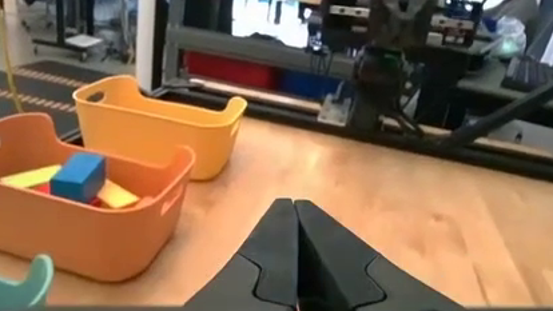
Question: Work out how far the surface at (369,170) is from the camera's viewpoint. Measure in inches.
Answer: 25.4 in or so.

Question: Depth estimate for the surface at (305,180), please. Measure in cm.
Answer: Roughly 57.9 cm from the viewpoint.

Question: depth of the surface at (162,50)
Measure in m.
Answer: Around 2.778 m.

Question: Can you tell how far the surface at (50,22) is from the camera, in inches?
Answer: 192.4 in from the camera.

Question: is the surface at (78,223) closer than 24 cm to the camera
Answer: no

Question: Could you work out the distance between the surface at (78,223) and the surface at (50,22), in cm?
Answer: The distance is about 546.3 cm.

